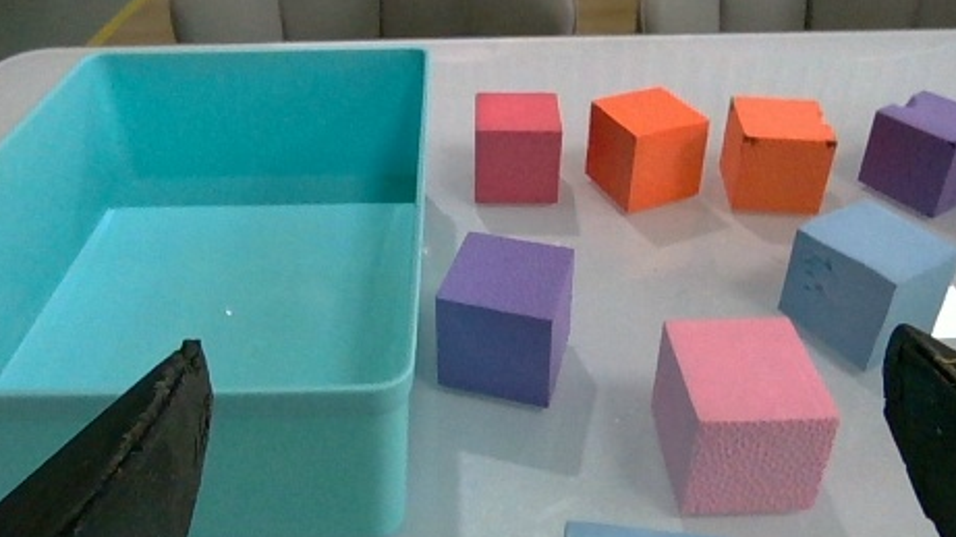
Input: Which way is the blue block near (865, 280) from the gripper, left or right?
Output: Right, no doubt.
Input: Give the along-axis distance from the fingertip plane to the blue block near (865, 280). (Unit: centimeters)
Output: Still 25.5 cm.
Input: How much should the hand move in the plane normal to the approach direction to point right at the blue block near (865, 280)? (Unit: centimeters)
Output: It's 20.3 cm to the right and 19.2 cm down in the gripper's frame.
